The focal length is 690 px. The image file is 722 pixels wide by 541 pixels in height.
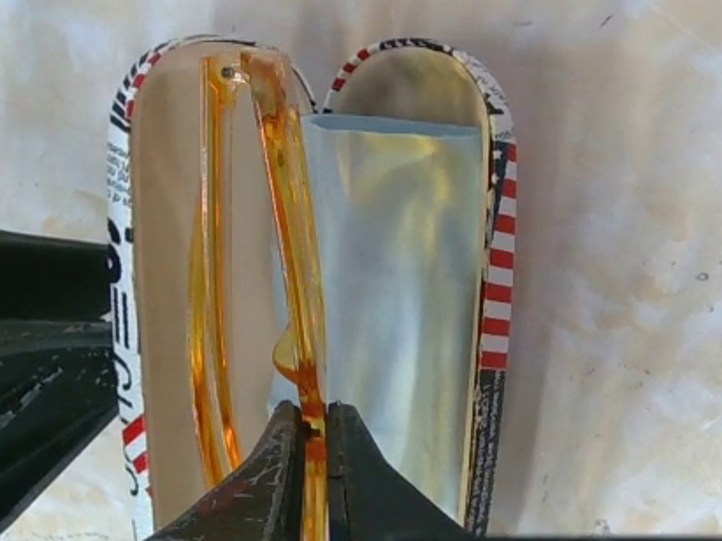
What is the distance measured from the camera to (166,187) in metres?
0.149

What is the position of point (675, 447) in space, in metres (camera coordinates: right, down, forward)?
(0.083, 0.047, 0.180)

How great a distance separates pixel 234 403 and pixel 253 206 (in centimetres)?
4.7

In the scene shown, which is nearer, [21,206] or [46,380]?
[46,380]

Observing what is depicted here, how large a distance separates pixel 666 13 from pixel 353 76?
0.248 feet

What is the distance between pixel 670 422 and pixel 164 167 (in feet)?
0.465

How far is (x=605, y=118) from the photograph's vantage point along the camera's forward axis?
6.76 inches

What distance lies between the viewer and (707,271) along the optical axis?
16.9 cm

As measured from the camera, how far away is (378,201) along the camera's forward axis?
16.4 centimetres

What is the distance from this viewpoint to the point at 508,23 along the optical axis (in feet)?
0.579

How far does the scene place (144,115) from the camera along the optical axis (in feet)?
0.472

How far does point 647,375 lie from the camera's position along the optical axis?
0.590 ft

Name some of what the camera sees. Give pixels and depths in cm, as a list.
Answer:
- orange translucent sunglasses (220, 229): 15.4 cm
- open black-and-white printed case (492, 246): 16.1 cm

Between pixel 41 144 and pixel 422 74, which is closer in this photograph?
pixel 422 74

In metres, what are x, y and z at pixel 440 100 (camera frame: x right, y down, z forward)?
(0.019, -0.040, 0.169)

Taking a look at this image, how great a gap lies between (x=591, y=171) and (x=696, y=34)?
0.122 ft

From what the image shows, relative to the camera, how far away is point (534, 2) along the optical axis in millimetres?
173

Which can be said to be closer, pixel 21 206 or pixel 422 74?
pixel 422 74
